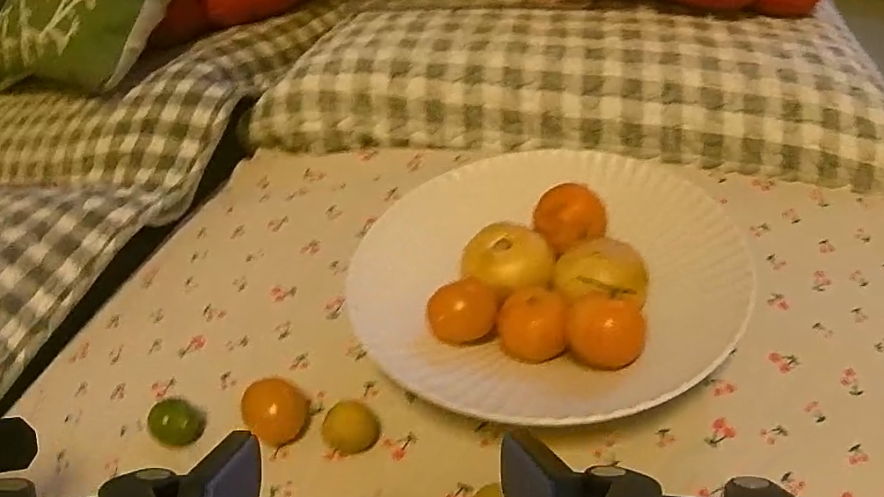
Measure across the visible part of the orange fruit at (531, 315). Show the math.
Physical size ≈ 3.6 cm
Edge pixels: (531, 287), (531, 362)
Size in the image = 362 - 287 = 75 px
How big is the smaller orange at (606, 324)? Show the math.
Physical size ≈ 3.3 cm
Edge pixels: (606, 295), (606, 369)
Size in the image = 369 - 295 = 74 px
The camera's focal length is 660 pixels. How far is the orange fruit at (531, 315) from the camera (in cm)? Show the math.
Depth = focal length × physical size / size in the image = 660 × 3.6 / 75 = 31.7 cm
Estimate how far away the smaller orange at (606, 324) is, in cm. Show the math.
Depth = focal length × physical size / size in the image = 660 × 3.3 / 74 = 29.4 cm
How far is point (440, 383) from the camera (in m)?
0.289
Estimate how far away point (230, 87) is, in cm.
54.3
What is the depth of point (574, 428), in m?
0.296
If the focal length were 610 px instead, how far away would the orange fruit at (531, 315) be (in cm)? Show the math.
Depth = focal length × physical size / size in the image = 610 × 3.6 / 75 = 29.3 cm
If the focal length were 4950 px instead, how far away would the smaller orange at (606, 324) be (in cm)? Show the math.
Depth = focal length × physical size / size in the image = 4950 × 3.3 / 74 = 220.7 cm
